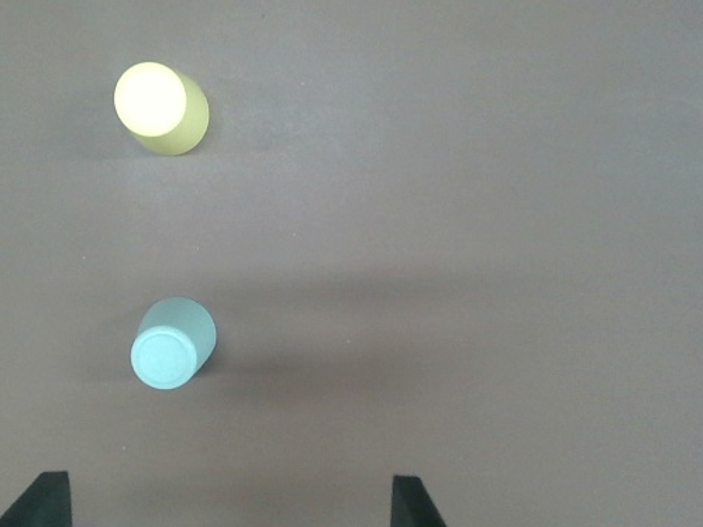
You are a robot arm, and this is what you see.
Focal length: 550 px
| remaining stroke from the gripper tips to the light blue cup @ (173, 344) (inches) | 12 |
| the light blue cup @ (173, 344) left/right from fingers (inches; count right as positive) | -3 |
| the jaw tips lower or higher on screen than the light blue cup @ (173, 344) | lower |
